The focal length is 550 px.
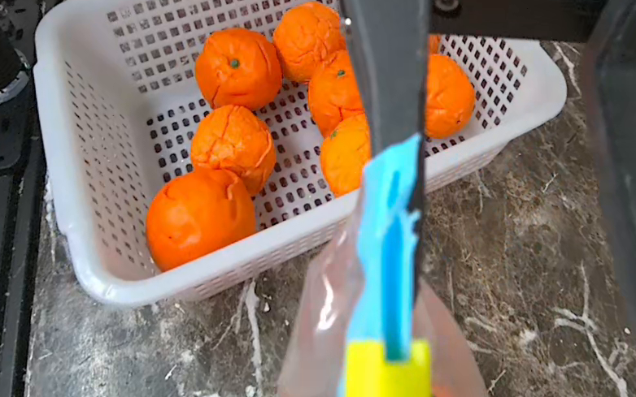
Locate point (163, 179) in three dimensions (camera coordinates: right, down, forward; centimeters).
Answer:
(-12.8, -1.8, 49.3)

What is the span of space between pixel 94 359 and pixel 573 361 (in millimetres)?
338

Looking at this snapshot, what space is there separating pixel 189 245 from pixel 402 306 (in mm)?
325

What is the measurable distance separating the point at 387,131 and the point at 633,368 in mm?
397

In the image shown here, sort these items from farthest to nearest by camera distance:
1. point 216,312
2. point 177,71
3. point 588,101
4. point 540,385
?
point 177,71 → point 216,312 → point 540,385 → point 588,101

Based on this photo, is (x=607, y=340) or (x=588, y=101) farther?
(x=607, y=340)

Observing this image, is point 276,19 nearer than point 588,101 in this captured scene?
No

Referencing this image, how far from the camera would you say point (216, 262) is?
1.092 ft

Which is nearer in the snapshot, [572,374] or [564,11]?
[564,11]

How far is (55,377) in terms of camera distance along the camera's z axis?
0.420m

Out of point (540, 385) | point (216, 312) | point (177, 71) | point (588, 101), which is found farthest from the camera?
point (177, 71)

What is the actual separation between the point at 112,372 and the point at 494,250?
0.290 metres

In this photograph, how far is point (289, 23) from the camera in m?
0.480

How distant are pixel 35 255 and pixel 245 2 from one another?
255 mm

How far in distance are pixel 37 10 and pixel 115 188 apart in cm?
29.7

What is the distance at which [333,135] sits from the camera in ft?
1.372

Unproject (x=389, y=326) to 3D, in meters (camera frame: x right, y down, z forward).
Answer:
(0.009, 0.015, 0.071)

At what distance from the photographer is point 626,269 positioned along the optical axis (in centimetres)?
9.2

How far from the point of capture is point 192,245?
1.255 ft

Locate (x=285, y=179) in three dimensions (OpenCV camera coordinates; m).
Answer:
(-0.024, -0.017, 0.476)

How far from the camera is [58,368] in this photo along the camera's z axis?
0.423 metres

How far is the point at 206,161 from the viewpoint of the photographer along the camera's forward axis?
0.428m

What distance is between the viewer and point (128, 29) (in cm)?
48.1
